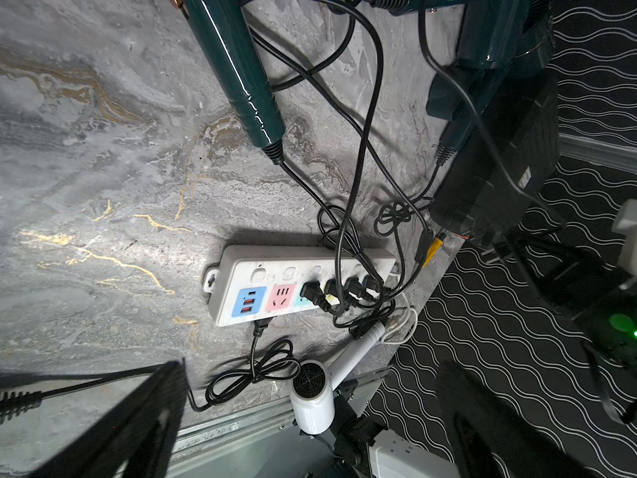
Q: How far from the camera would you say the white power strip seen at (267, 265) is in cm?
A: 27.8
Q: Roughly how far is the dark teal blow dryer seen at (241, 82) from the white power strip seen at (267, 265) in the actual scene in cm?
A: 16.1
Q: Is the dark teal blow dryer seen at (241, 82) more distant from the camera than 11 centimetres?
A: Yes
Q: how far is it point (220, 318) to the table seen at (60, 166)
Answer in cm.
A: 17.2
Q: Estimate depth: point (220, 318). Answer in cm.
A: 27.2
